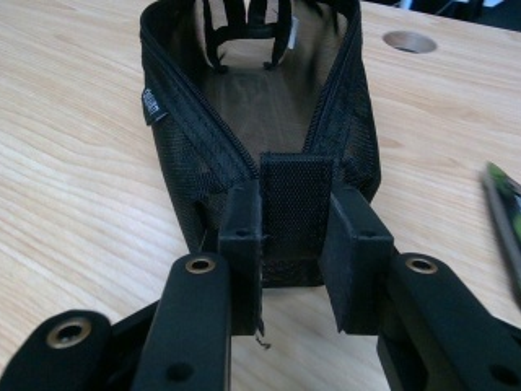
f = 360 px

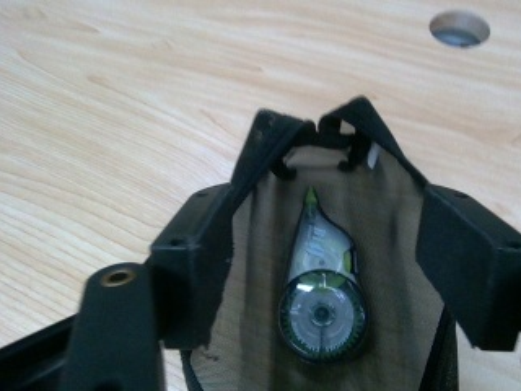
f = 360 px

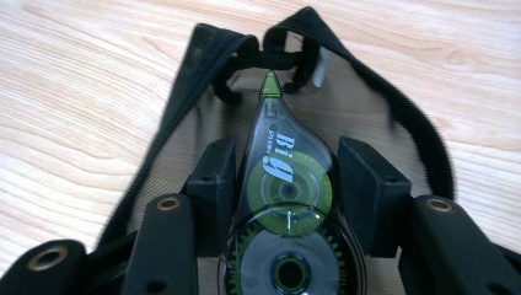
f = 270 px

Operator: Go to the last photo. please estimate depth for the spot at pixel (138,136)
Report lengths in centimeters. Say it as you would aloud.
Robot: Seventeen centimetres
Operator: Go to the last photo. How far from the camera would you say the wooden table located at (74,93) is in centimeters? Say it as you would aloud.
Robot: Nineteen centimetres
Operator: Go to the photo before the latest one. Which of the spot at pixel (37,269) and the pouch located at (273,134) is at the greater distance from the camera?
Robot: The spot at pixel (37,269)
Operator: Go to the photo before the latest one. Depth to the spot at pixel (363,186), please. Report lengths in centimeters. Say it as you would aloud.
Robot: Twenty-three centimetres
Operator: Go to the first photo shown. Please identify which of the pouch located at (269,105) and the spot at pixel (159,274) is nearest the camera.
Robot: The spot at pixel (159,274)
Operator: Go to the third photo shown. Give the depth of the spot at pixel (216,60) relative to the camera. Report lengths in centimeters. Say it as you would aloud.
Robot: Eleven centimetres
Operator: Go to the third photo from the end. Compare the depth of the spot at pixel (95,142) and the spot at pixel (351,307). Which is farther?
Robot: The spot at pixel (95,142)
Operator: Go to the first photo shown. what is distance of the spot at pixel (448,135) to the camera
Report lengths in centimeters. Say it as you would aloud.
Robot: Twenty-three centimetres
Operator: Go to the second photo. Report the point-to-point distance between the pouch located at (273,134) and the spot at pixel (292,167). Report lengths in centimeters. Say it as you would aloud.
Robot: Seven centimetres
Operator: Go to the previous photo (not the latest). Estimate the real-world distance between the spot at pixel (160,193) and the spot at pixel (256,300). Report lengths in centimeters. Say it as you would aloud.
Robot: Ten centimetres
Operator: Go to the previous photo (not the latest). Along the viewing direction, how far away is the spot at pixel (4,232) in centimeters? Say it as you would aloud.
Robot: Twenty-five centimetres
